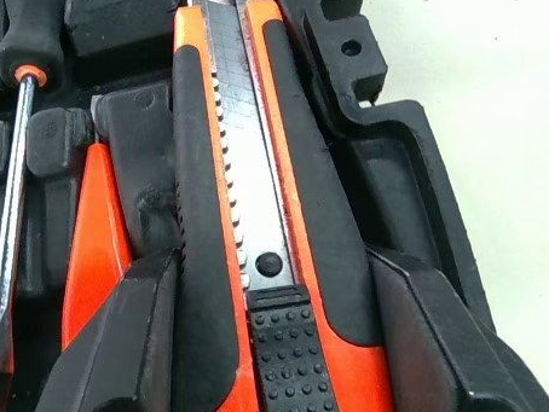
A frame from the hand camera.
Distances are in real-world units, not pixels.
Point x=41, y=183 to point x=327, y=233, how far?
roughly 0.07 metres

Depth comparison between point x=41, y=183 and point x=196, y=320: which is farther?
Point x=41, y=183 is further.

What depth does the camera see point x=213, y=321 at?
0.09 metres.

